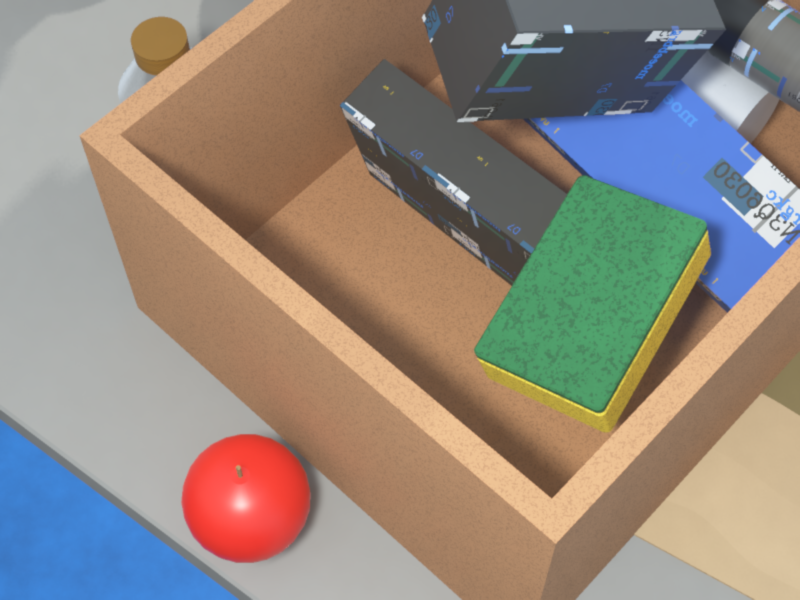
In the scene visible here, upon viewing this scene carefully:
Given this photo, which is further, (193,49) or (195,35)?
(195,35)

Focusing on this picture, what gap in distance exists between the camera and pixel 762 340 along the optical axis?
661mm

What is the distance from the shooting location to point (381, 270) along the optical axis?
0.83 m

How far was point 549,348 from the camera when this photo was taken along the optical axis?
66.9 cm

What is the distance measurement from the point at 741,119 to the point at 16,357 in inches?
17.37

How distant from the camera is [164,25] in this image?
2.457 ft

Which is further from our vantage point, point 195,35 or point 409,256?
point 195,35

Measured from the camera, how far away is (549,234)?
0.70 metres

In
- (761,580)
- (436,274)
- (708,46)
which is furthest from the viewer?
(436,274)

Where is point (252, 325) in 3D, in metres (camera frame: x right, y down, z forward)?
(-0.071, 0.012, 0.676)

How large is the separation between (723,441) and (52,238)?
1.353ft

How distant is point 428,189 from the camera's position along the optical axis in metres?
0.78

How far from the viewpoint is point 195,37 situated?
3.025ft

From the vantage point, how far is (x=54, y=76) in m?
0.91

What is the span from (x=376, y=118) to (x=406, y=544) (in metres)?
0.23

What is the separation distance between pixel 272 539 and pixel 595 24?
0.981ft

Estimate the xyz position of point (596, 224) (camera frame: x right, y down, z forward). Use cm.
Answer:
(9.7, -3.7, 69.2)

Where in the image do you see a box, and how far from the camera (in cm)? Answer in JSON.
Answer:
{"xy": [565, 54], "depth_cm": 66.1}
